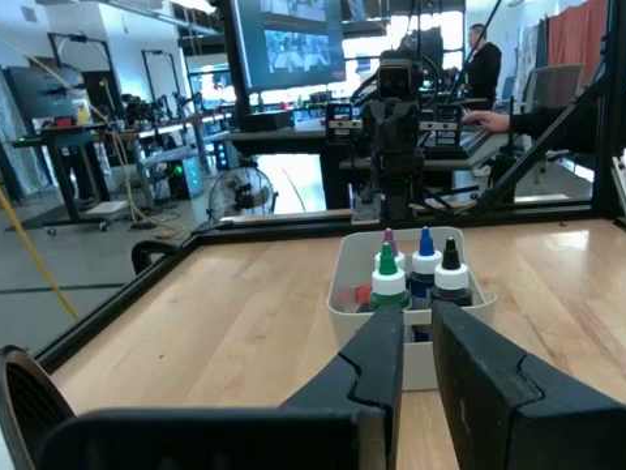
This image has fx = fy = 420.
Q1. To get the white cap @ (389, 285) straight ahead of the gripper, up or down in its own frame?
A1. down

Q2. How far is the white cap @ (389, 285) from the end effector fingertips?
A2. approx. 23.4 centimeters

